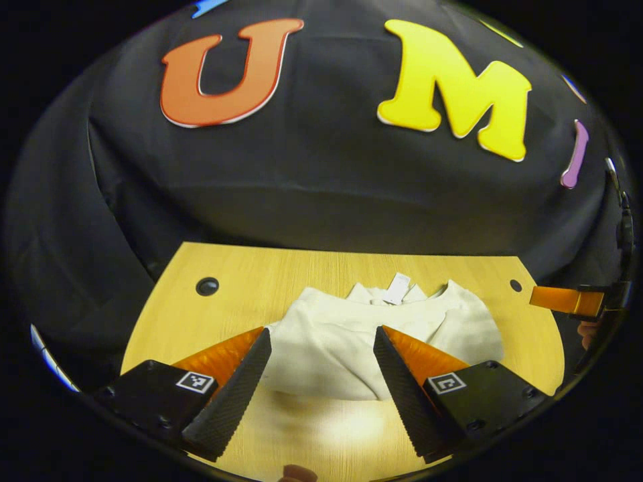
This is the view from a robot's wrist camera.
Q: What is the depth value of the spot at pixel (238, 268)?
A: approx. 45.0 centimeters
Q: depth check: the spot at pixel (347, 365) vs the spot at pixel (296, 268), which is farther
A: the spot at pixel (296, 268)
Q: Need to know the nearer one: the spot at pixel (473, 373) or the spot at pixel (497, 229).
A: the spot at pixel (473, 373)
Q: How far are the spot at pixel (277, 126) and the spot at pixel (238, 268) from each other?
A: approx. 33.7 centimeters
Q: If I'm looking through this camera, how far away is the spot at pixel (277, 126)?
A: approx. 30.4 centimeters
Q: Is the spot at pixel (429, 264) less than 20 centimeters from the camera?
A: no
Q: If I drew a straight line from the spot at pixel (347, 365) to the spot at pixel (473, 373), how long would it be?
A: approx. 24.1 centimeters
